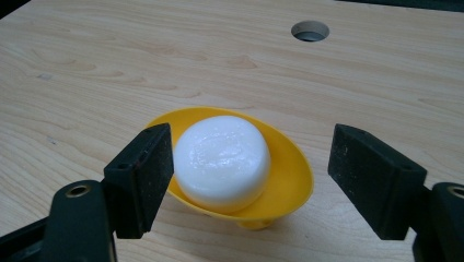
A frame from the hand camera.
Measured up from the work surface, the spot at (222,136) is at 6.3 cm.
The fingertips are 10.1 cm off the work surface.
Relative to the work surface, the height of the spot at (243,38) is 0.0 cm.
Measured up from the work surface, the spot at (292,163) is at 4.9 cm.
